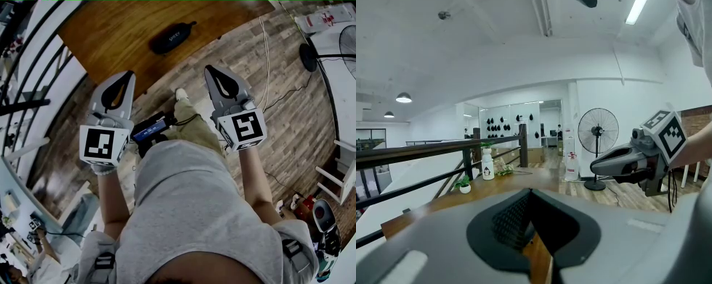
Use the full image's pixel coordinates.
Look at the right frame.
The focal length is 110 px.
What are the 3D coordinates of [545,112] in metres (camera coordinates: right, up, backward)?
(0.555, 1.436, -5.206)

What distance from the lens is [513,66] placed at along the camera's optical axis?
217.4 centimetres

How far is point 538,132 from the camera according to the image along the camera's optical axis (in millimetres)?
4082

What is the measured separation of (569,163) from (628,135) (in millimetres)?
1392

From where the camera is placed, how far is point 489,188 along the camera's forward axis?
618 mm

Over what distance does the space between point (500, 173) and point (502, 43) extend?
3.19 m

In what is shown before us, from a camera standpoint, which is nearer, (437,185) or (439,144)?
(439,144)

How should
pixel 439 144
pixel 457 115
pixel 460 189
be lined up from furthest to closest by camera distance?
pixel 457 115 > pixel 439 144 > pixel 460 189

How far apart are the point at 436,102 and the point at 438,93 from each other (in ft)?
1.00

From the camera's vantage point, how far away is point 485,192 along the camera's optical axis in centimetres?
56.2

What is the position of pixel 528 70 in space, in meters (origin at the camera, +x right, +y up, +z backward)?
(-0.109, 1.567, -2.119)

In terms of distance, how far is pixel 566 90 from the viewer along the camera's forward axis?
3.49m

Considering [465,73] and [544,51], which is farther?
[465,73]

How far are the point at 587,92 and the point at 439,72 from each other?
4599 mm

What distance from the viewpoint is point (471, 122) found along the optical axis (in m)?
4.01

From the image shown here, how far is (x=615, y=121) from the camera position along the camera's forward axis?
1.55 meters

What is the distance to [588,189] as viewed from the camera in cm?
182.2
